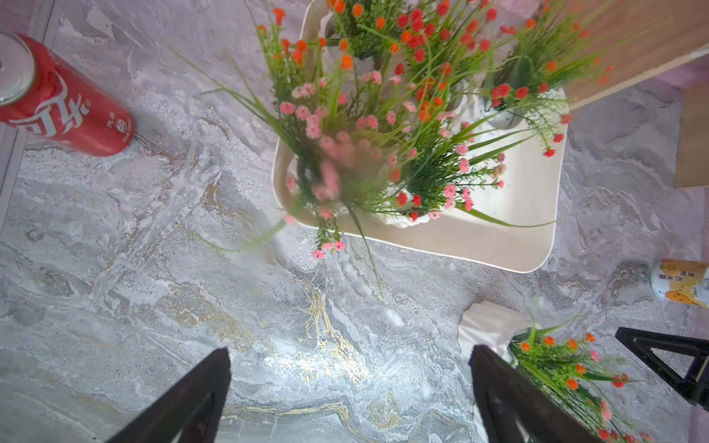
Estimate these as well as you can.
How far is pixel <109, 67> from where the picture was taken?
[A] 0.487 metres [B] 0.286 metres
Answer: B
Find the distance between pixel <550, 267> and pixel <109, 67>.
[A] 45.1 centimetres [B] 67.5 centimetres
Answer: B
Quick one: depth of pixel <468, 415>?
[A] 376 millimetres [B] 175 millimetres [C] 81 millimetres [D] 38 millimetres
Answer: A
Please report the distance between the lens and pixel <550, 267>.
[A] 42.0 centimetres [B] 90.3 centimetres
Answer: A
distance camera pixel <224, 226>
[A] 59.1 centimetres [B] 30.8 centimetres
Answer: B
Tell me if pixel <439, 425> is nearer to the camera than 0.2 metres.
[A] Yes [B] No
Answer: B
